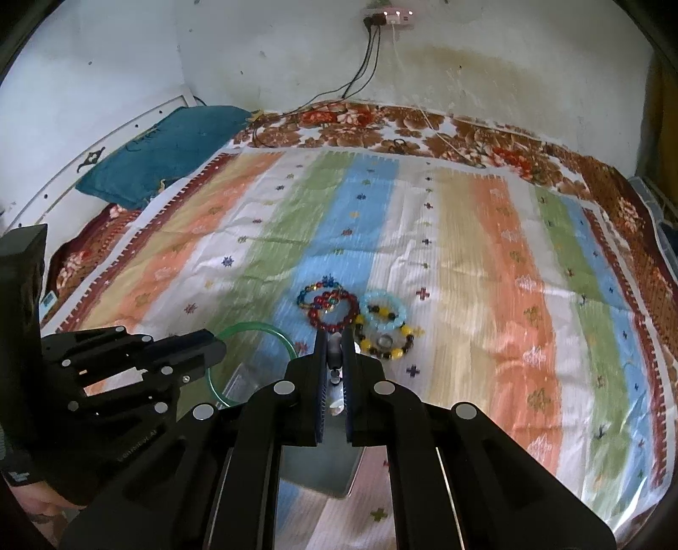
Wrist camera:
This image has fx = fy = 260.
The photo places the spot at pixel x=345, y=214 at a depth of 503 mm.
Comparing the spot at pixel x=487, y=400 and the spot at pixel x=487, y=147, the smaller distance from the camera belongs to the spot at pixel x=487, y=400.
In this image, the depth of the spot at pixel x=492, y=201 is roughly 523 mm.
In this photo, of the spot at pixel x=498, y=207 and the spot at pixel x=349, y=133, the more distant one is the spot at pixel x=349, y=133.
The distance between the camera and the spot at pixel x=445, y=297 comes out to 354 mm.
The spot at pixel x=487, y=147 and the spot at pixel x=498, y=207 sit about 313 mm from each other.
The distance from the spot at pixel x=492, y=201 to the spot at pixel x=487, y=400 is 465 mm.
Taking depth into account, the spot at pixel x=445, y=297 and the spot at pixel x=345, y=214 are 256 mm apart.
